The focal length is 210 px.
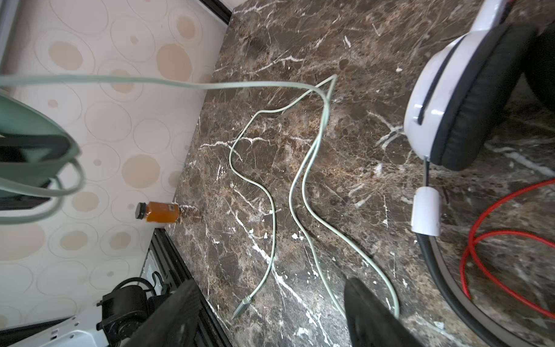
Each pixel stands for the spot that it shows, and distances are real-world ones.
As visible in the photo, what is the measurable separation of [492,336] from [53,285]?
0.916m

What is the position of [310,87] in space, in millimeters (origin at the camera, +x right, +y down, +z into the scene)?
(51, -125, 322)

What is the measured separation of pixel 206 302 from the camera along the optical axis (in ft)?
1.416

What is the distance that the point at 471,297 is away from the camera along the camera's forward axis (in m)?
0.182

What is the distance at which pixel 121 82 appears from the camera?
56.1 centimetres

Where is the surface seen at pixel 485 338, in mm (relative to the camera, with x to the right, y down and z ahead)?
(141, 104, 144)

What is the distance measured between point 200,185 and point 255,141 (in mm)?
227

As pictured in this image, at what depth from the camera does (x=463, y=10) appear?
23.0 centimetres

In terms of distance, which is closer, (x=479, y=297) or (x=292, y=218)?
(x=479, y=297)

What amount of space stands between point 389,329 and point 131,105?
0.737m

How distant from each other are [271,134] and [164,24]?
51.0 centimetres

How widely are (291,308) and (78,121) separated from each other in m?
0.665

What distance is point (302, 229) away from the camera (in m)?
0.308

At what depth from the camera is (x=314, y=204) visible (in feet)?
0.995

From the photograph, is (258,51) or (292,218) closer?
(292,218)

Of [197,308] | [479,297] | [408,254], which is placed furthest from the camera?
[408,254]

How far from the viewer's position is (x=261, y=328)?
1.057 ft

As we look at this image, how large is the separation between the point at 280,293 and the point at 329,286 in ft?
0.280

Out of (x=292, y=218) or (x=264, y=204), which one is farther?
(x=264, y=204)

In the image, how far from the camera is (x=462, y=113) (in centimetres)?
13.7

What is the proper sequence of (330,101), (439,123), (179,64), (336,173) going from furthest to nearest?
(179,64), (330,101), (336,173), (439,123)

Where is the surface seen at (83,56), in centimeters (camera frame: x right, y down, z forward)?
(-49.0, -27.6, 50.1)

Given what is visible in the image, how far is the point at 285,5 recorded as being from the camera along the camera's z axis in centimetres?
45.9
